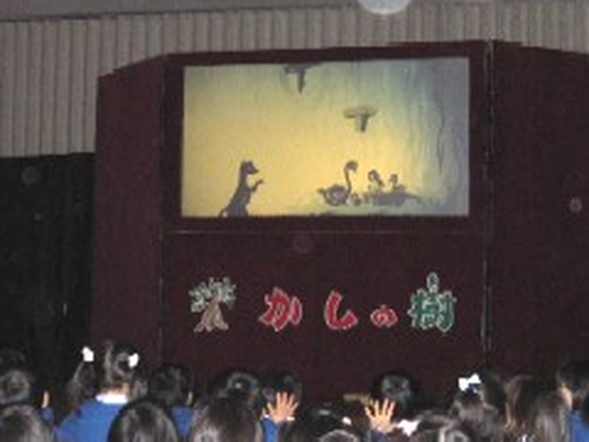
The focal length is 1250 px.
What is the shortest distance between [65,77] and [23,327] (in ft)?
8.29

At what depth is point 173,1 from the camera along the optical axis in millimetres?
10106

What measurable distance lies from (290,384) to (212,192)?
2.94 m

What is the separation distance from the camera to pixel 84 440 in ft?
13.8

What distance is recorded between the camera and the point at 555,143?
7223mm

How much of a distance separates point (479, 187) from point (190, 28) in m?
4.32

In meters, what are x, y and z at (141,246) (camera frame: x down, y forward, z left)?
(0.16, 7.78, 0.95)

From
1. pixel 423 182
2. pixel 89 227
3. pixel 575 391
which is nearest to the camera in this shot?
pixel 575 391

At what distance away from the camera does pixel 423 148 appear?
23.8ft

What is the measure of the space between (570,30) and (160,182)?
4.04 m

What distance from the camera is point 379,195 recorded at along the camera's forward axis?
7.33m

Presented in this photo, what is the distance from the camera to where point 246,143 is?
24.9 feet

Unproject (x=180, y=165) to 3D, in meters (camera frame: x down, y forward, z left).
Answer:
(-0.34, 7.70, 0.70)

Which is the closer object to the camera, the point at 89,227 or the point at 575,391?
the point at 575,391

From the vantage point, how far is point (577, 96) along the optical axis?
7304 mm

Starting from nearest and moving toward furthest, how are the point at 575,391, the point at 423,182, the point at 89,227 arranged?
the point at 575,391, the point at 423,182, the point at 89,227

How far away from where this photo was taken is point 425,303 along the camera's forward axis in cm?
705

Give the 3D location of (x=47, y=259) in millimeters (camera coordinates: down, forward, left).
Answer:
(287, 9419, 1859)

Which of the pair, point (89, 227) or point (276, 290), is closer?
point (276, 290)

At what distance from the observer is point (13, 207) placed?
31.4 feet

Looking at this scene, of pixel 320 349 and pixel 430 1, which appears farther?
pixel 430 1

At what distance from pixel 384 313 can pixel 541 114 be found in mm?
1450

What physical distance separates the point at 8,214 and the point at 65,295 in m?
0.81
